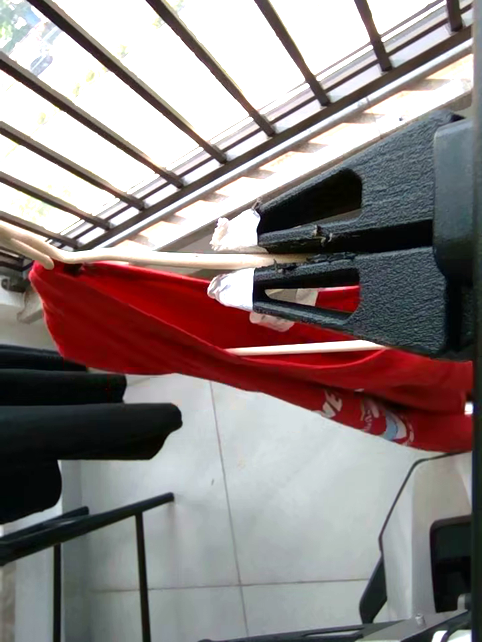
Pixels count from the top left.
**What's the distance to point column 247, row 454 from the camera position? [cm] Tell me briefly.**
About 120.3 cm from the camera.

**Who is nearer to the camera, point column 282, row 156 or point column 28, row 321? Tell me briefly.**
Closer: point column 282, row 156

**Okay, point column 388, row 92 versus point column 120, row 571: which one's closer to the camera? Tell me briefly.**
Point column 388, row 92, I think.

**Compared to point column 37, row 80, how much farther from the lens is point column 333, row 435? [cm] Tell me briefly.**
34.4 cm more distance.

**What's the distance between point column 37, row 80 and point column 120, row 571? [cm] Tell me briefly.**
Roughly 136.4 cm.

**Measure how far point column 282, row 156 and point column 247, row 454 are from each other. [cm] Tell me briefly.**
About 78.0 cm, straight-line.

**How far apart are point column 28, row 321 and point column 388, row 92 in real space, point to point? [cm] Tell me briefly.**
About 126.2 cm apart.

